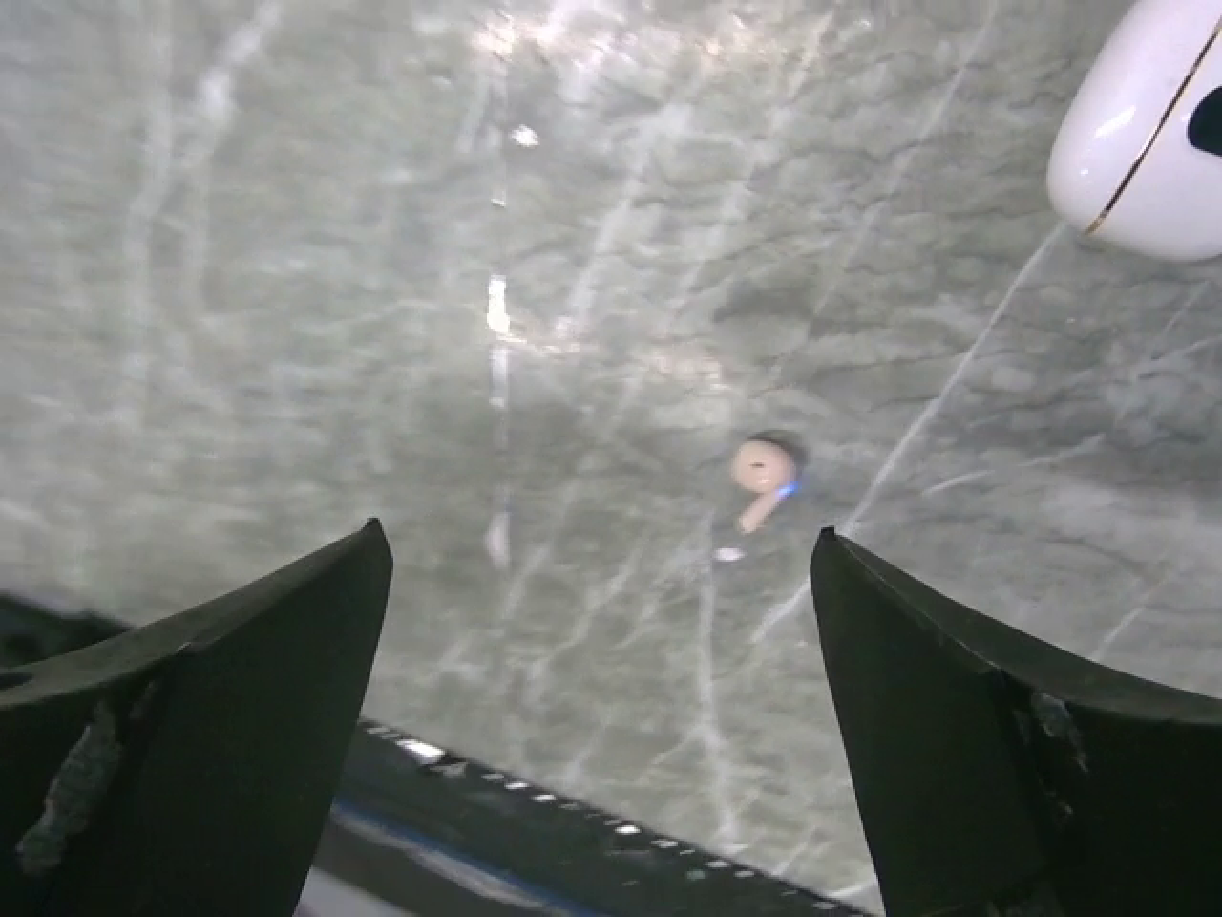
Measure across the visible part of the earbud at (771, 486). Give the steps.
True size ≈ 1.6 cm
Opposite edges: (741, 486), (795, 486)
Size in pixels = 795 - 741 = 54 px
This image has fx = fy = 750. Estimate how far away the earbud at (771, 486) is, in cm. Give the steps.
Distance = focal length × true size / size in pixels = 750 × 1.6 / 54 = 22.2 cm
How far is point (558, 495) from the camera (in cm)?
26.1
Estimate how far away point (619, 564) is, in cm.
26.1
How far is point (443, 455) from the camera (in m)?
0.274
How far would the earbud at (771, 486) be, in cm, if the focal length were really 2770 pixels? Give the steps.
Distance = focal length × true size / size in pixels = 2770 × 1.6 / 54 = 82.1 cm
